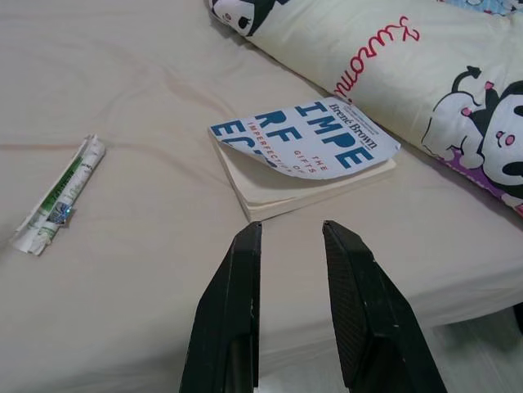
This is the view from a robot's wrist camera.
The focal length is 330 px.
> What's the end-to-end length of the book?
About 20.2 cm
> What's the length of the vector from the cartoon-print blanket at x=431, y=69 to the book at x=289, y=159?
About 20.2 cm
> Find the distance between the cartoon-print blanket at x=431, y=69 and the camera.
About 39.5 cm
